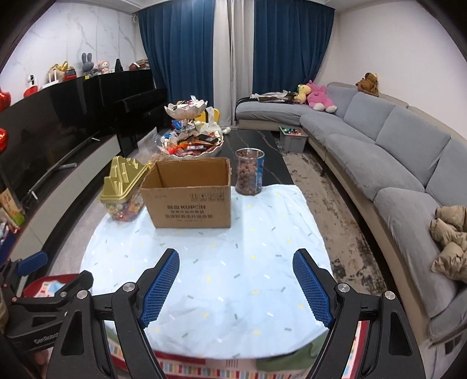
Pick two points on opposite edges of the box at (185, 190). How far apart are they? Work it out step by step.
Actual span ≈ 20.5 cm
Opposite edges: (185, 160), (186, 228)
Span in pixels = √((186 − 185)² + (228 − 160)²) = 68 px
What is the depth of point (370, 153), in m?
0.929
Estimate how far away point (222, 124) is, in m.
2.648
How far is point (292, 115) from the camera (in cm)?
183.2
